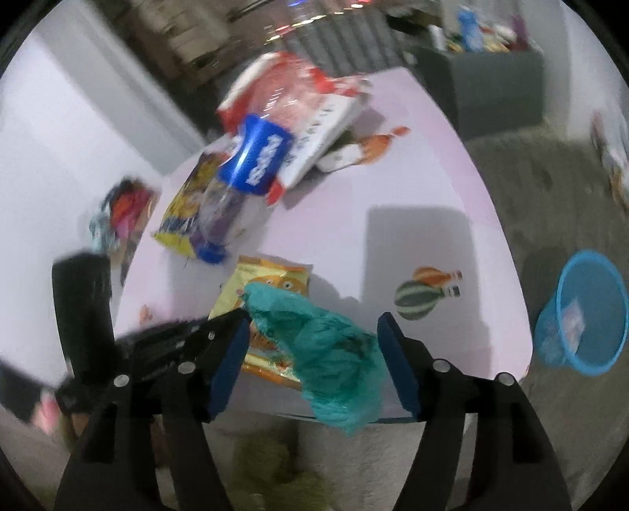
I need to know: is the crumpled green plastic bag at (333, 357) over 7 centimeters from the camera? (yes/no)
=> yes
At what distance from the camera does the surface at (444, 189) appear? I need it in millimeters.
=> 199 millimeters
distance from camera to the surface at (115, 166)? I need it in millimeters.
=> 973 millimeters
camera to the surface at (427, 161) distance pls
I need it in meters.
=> 0.223 meters
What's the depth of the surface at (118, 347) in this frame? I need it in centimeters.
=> 15.5 centimeters
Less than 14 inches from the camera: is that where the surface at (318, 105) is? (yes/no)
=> yes
